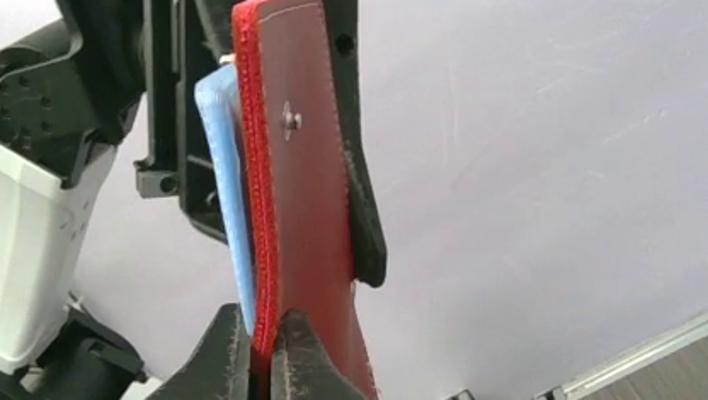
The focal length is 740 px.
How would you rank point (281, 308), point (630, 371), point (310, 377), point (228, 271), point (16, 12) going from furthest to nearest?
point (228, 271) > point (630, 371) > point (16, 12) > point (281, 308) > point (310, 377)

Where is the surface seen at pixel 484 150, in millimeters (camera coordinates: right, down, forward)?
(122, -46, 724)

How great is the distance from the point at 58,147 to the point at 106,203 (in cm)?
40.6

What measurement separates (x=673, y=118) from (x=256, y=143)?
0.675m

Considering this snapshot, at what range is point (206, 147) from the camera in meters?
0.248

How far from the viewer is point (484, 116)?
2.337 ft

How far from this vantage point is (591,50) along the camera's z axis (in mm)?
693

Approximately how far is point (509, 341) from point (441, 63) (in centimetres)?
30.8

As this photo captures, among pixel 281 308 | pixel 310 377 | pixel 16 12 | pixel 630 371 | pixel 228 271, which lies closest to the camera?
pixel 310 377

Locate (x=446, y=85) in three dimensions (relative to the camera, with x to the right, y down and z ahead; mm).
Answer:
(84, -105, 702)

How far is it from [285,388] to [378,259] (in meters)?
0.110

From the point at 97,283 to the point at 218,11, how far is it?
61.8 cm

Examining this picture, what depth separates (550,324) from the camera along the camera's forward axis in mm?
793

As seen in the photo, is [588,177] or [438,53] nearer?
[438,53]

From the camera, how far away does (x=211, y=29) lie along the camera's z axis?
23.2cm

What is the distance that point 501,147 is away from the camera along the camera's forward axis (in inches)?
28.50

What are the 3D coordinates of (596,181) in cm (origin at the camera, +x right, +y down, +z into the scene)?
(23.0, -1.7, 73.7)

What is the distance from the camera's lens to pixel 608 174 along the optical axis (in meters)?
0.735

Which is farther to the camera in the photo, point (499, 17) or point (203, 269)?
point (203, 269)

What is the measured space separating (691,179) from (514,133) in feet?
0.576

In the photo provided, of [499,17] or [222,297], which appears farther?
[222,297]

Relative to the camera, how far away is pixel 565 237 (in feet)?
2.487

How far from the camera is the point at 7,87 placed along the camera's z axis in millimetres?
338
